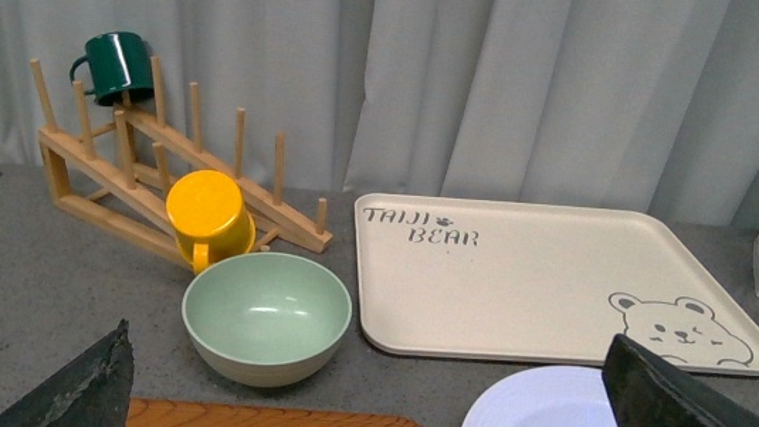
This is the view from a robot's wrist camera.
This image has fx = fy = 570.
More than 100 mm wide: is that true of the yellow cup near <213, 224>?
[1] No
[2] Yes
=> 1
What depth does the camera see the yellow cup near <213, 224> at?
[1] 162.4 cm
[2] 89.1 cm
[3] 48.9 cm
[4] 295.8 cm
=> 3
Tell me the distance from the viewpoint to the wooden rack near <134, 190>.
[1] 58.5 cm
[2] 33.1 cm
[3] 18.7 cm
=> 1
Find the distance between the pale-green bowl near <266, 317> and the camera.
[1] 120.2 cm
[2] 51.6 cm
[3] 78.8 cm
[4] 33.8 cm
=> 2
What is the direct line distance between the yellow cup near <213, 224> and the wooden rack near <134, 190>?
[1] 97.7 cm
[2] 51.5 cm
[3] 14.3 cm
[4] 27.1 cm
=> 3
